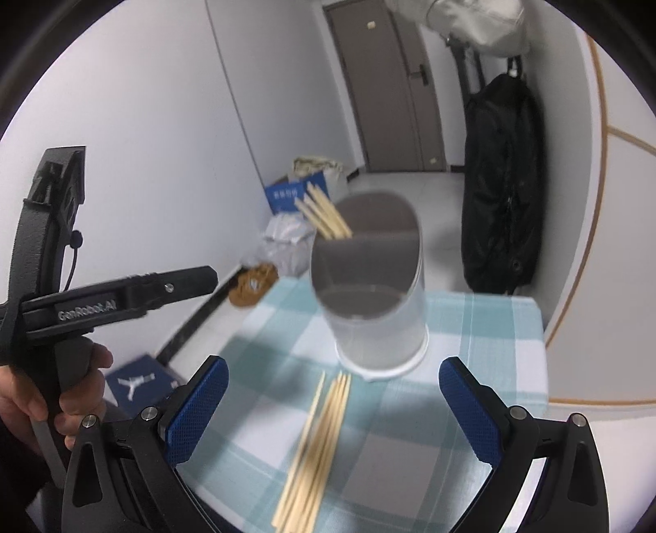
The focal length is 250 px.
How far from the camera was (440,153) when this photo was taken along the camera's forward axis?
2063 millimetres

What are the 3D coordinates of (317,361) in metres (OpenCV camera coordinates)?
(-0.024, 0.099, 0.316)

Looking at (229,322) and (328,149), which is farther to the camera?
(328,149)

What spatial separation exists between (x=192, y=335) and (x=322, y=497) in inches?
44.83

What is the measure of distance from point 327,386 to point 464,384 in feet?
0.75

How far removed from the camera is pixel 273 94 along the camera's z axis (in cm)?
130.6

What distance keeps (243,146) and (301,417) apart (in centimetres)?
142.5

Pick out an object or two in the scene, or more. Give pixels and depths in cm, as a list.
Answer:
- black bag (500,185): 32.4 cm
- teal-checked cloth (484,328): 28.5 cm
- translucent grey utensil holder (377,328): 21.6 cm

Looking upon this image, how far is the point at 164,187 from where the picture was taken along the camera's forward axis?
2.864 ft

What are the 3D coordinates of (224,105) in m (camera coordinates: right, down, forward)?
(-0.606, -0.981, 1.026)

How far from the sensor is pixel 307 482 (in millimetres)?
189

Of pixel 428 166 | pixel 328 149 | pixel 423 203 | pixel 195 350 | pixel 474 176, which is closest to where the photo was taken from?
pixel 474 176

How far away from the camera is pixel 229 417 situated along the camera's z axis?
0.878 ft

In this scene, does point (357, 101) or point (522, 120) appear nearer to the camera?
point (522, 120)

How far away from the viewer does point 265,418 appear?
26.1 centimetres

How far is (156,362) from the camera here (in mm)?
772

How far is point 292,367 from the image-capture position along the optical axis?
1.037 ft

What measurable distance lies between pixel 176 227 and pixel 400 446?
1176mm
